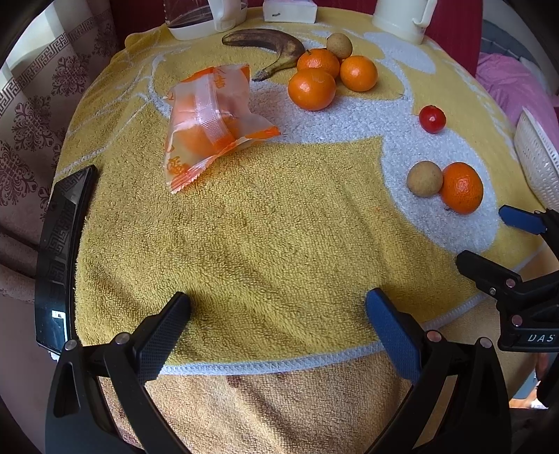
What's the distance to the plastic packet near (x=209, y=120) from the camera position (mm)? Return JSON. -> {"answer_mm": 106}
90 mm: is the spot at (x=365, y=216) farther than that from the camera? Return JSON. -> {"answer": true}
Find the depth of the spot at (x=256, y=366). I need it in mm. Return JSON. -> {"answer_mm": 96}
Range to the spot at (x=272, y=299) (mm)? Return JSON. -> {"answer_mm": 107}
Would the spot at (x=248, y=115) be more than 56 mm from the camera in this shot? Return JSON. -> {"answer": true}
depth of the spot at (x=238, y=166)
I need it in mm. Return JSON. -> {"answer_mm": 140}
